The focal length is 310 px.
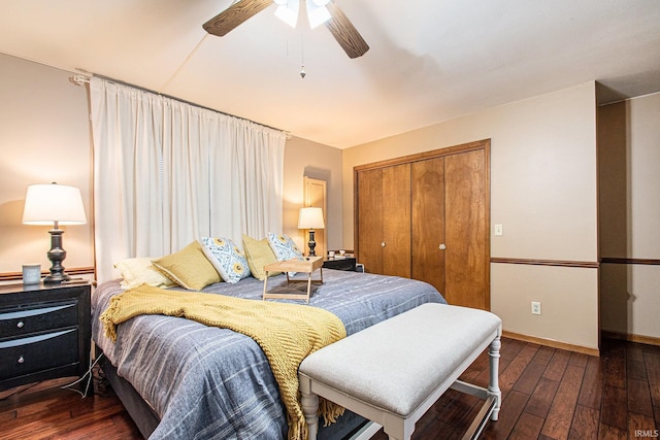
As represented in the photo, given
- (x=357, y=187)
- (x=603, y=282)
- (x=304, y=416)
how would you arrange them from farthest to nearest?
(x=357, y=187), (x=603, y=282), (x=304, y=416)

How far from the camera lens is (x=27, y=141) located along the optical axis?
2.21m

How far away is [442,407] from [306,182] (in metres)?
2.96

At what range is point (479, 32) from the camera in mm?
1951

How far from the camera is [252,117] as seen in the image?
339 centimetres

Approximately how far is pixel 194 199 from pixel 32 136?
3.88ft

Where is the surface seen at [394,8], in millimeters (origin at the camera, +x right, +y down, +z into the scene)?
(364, -1194, 1740)

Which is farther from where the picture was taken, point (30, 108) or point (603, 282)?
point (603, 282)

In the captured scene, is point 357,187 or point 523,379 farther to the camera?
point 357,187

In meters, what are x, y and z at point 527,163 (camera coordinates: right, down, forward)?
(1.92, -0.55, 2.99)

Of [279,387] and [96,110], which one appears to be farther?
[96,110]

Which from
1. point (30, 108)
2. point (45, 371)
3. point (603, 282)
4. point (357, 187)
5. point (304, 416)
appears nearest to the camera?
point (304, 416)

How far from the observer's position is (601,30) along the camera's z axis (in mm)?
1933

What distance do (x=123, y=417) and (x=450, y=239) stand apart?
3203 mm

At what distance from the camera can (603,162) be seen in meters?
3.07

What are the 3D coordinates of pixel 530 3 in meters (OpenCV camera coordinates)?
(1.11, -1.19, 1.70)

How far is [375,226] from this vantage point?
4.27 meters

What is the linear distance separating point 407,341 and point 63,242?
8.48 feet

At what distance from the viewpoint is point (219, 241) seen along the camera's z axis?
8.49ft

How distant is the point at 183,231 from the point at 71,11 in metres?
1.69

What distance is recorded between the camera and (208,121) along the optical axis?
10.2ft

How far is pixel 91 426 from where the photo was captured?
1681 mm

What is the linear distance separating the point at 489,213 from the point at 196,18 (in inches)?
119
